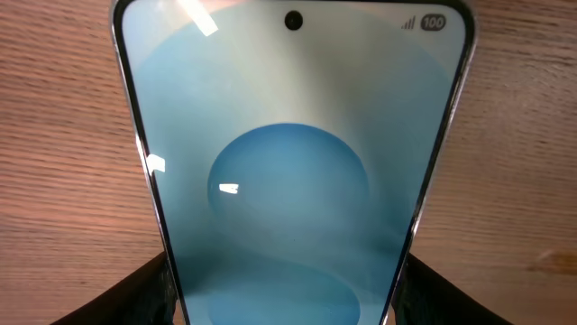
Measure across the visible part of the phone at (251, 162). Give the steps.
Physical span ≈ 6.9 cm
Endpoints: (142, 162), (434, 162)
Span in the image = 434 − 142 = 292 px
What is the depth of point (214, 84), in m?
0.059
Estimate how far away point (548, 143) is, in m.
0.121
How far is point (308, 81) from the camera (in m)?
0.059
